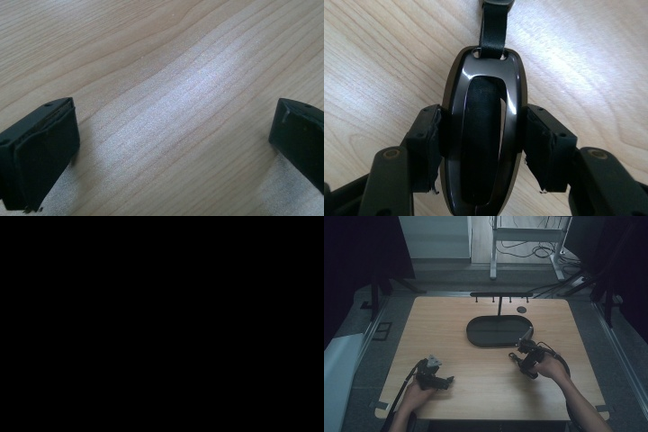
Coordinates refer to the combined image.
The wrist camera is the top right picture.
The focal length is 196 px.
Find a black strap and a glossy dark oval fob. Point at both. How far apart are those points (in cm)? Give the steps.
Black strap: pixel (493, 27), depth ≈ 8.4 cm
Glossy dark oval fob: pixel (483, 135), depth ≈ 9.1 cm
Gap across the image ≈ 4.8 cm
Depth gap = 9.1 − 8.4 = 0.7 cm
Straight-line distance = √(gap across the image² + depth gap²) = √(4.8² + 0.7²) = 4.9 cm
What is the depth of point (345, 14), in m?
0.125
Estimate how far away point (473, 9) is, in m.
0.120
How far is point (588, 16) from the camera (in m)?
0.117
